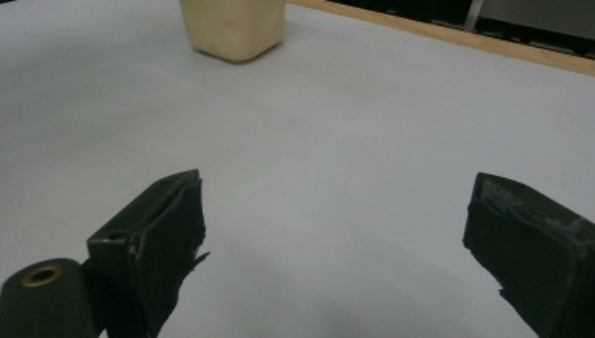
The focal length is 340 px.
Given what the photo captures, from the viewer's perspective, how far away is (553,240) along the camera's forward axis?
0.066m

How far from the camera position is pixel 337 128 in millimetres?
261

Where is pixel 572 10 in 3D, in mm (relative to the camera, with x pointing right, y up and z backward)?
(1031, 596, -1260)

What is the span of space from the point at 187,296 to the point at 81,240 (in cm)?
7.3

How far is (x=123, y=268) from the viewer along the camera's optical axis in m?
0.063

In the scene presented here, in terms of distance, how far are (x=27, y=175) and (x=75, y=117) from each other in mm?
66

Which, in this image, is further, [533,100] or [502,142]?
[533,100]

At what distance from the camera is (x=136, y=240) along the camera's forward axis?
0.064 metres

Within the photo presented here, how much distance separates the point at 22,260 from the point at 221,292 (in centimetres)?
10.8

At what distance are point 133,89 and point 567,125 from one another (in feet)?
1.191

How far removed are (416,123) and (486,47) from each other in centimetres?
23.4

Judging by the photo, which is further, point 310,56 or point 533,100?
point 310,56

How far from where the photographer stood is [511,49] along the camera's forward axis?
410mm

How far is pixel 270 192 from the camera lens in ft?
0.697

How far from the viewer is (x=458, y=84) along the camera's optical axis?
1.013 ft

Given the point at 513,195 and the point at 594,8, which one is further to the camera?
the point at 594,8

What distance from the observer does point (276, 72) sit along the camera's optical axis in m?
0.325

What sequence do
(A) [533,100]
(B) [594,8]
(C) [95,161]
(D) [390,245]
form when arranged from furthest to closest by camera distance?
(B) [594,8], (A) [533,100], (C) [95,161], (D) [390,245]

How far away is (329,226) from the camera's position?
0.634ft

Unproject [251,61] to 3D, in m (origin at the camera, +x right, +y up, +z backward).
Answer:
(-0.046, 0.108, -0.340)

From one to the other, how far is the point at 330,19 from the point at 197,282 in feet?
1.203

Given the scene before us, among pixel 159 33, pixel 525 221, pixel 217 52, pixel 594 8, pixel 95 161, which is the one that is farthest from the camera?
pixel 594 8

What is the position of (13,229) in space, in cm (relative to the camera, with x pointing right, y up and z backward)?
(-16.1, -3.4, -19.1)
